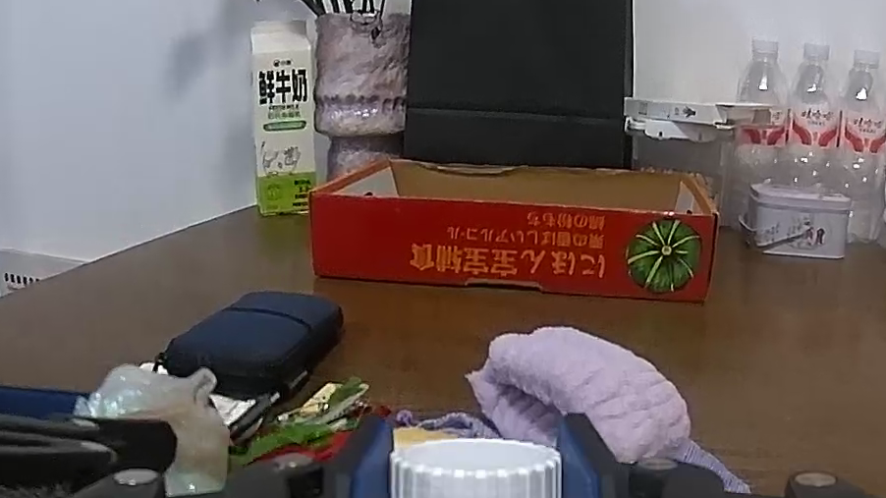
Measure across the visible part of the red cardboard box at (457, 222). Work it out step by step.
Physical size ≈ 32.2 cm
Endpoints: (310, 213), (715, 238)
Size in the image = sqrt((715 - 310)^2 + (238 - 213)^2) = 406 px
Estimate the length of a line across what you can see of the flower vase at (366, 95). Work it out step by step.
Physical size ≈ 10.8 cm
Endpoints: (315, 94), (404, 97)
Size in the image = sqrt((404 - 315)^2 + (97 - 94)^2) = 89 px
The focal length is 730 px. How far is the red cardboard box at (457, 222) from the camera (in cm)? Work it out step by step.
Distance = focal length * physical size / size in the image = 730 * 32.2 / 406 = 57.9 cm
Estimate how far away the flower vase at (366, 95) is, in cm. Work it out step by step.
Distance = focal length * physical size / size in the image = 730 * 10.8 / 89 = 88.6 cm
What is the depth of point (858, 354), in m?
0.448
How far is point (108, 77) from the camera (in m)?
1.102
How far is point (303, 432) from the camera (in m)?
0.279
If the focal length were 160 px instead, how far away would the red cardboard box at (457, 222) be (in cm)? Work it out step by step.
Distance = focal length * physical size / size in the image = 160 * 32.2 / 406 = 12.7 cm
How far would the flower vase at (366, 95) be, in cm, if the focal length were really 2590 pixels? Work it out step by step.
Distance = focal length * physical size / size in the image = 2590 * 10.8 / 89 = 314.3 cm
